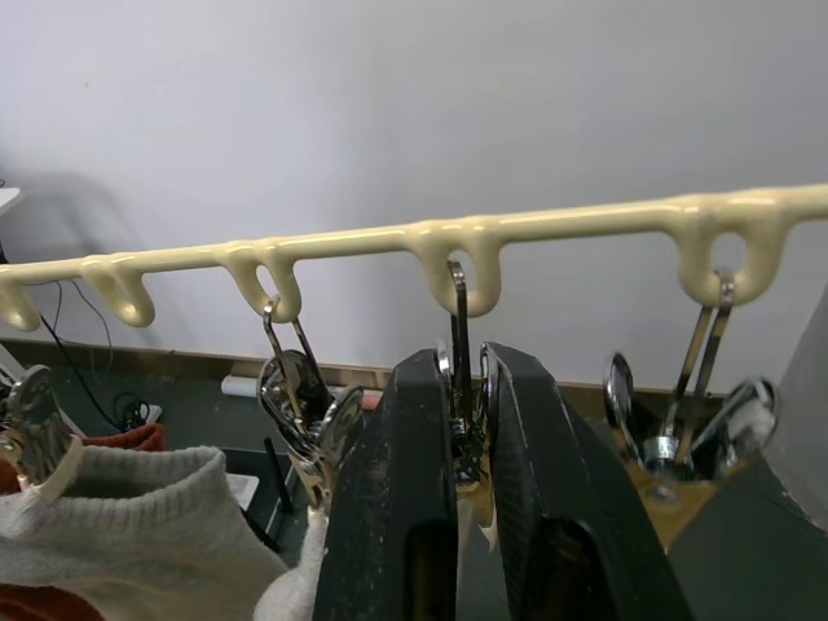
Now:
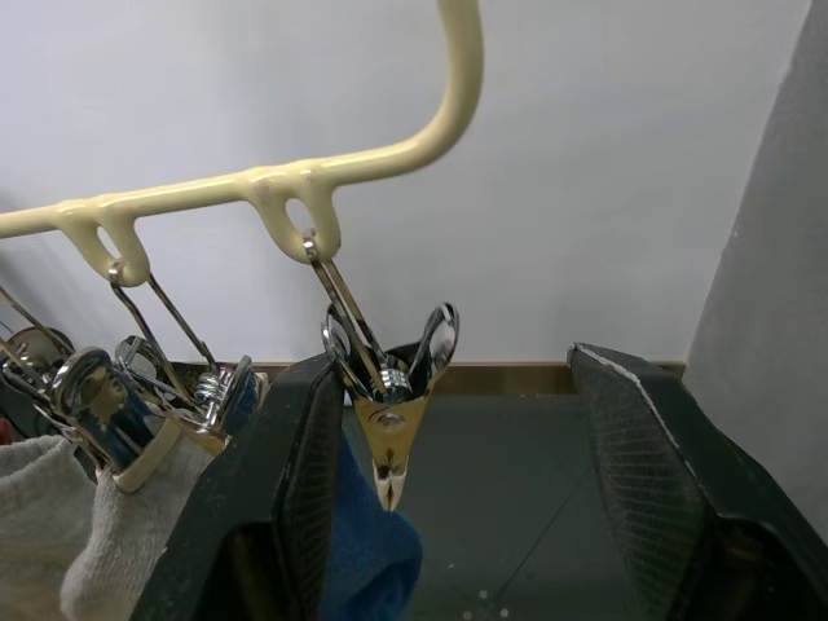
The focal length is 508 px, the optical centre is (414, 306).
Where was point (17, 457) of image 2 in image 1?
[177, 465]
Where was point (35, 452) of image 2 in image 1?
[194, 461]
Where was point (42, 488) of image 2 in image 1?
[197, 498]
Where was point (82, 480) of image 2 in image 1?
[225, 494]
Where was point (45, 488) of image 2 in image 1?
[200, 499]
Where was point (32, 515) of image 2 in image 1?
[188, 524]
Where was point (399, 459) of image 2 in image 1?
moved
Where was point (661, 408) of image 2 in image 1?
on the gripper
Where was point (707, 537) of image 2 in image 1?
on the gripper
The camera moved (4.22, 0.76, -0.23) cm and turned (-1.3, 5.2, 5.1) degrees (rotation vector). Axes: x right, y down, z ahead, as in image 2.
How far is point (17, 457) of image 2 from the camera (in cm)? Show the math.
Same point in image 1: (177, 465)
Lens distortion: too large to triangulate
Depth ≈ 16.7 cm
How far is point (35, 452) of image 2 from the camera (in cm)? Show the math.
Same point in image 1: (194, 461)
Lens distortion: small
With the camera's turn undone = (194, 461) rotated by (1.3, -5.2, -5.1) degrees = (154, 477)
Shift in x = 154 - 35 = 119 px
Pixels from centre = 154 - 414 = -260 px
Depth = (focal length · move right - pixels from centre · move ahead) / shift = (508 · 4.22 - (-260) · (-0.23)) / 119 = (2143.76 - 59.8) / 119 = 2083.96 / 119 = 17.5 cm
